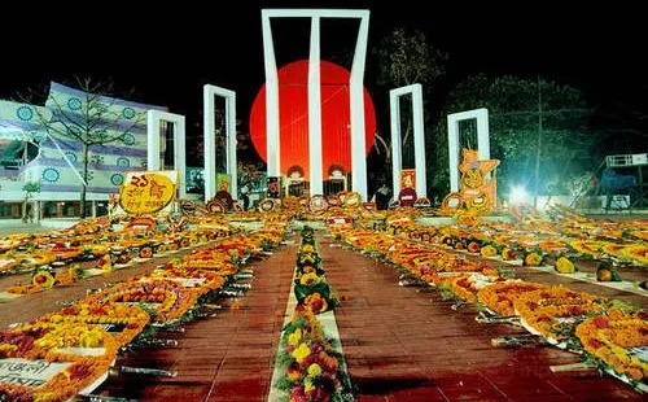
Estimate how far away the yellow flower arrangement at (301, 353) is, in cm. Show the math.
Opposite edges: (293, 358), (308, 344)
True span ~ 12.1 cm
Span in the image = sqrt((308 - 293)**2 + (358 - 344)**2) = 21 px
Focal length ~ 470 px
Distance from the camera = focal length * true span / span in the image = 470 * 12.1 / 21 = 270.8 cm
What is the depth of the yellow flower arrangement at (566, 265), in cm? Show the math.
Opposite edges: (554, 265), (575, 265)
True span ~ 30.6 cm
Span in the image = 575 - 554 = 21 px
Distance from the camera = focal length * true span / span in the image = 470 * 30.6 / 21 = 684.9 cm
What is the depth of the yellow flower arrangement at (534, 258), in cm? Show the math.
Opposite edges: (523, 259), (543, 259)
True span ~ 32.0 cm
Span in the image = 543 - 523 = 20 px
Distance from the camera = focal length * true span / span in the image = 470 * 32.0 / 20 = 752.0 cm
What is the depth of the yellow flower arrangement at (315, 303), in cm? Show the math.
Opposite edges: (307, 295), (326, 311)
True span ~ 24.7 cm
Span in the image = sqrt((326 - 307)**2 + (311 - 295)**2) = 25 px
Distance from the camera = focal length * true span / span in the image = 470 * 24.7 / 25 = 464.4 cm
